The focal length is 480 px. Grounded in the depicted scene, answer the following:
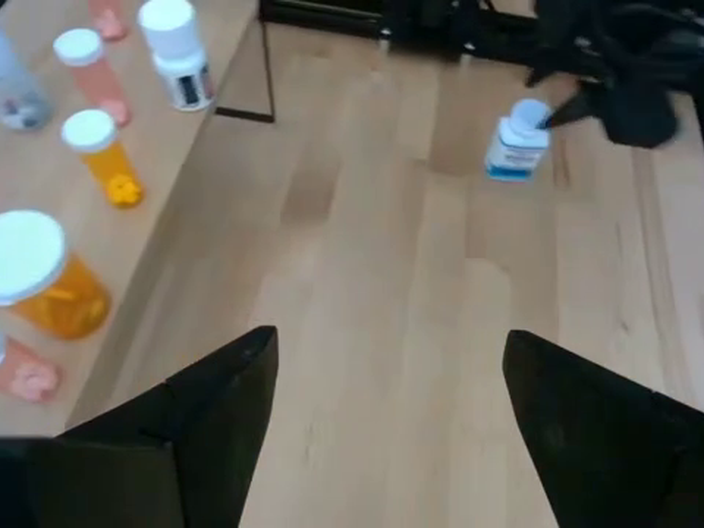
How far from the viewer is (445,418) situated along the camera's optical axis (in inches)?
15.79

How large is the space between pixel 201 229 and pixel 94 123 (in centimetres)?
22.2

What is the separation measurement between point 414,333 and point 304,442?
0.136 m

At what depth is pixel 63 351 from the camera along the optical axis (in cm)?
25.9

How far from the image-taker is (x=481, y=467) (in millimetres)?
384

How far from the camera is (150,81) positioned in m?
0.360

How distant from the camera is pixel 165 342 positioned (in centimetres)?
41.8

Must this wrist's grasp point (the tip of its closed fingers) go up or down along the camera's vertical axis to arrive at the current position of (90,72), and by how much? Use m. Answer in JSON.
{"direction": "up", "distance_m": 0.141}

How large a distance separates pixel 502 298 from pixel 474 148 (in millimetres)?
188

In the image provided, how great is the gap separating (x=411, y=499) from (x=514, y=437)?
0.101m

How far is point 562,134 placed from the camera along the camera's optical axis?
0.567 m

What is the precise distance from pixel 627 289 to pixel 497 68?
326 mm

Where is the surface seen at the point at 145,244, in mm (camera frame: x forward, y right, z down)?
(294, -128, -12)

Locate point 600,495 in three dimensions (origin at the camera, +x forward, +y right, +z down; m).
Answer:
(0.072, 0.038, 0.035)

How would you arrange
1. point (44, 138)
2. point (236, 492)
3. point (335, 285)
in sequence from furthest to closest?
point (335, 285) → point (44, 138) → point (236, 492)

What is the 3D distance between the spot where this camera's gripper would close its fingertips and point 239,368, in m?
0.041

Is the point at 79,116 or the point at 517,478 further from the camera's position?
the point at 517,478

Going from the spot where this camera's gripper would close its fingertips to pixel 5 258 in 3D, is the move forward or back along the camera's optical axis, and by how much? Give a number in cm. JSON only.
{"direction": "forward", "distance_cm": 10.1}

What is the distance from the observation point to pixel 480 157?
1.775 ft

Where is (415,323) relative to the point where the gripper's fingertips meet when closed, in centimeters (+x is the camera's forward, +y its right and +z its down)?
(33.1, 5.0, 3.5)

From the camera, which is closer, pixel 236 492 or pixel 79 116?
pixel 236 492

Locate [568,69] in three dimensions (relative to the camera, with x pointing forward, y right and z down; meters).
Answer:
(0.601, 0.274, -0.246)

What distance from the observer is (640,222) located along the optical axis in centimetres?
51.1

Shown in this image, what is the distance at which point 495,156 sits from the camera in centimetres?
50.8

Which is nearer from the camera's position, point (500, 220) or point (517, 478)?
point (517, 478)

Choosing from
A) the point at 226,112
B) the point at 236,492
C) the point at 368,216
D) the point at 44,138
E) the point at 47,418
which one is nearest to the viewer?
the point at 236,492

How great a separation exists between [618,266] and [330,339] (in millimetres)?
303
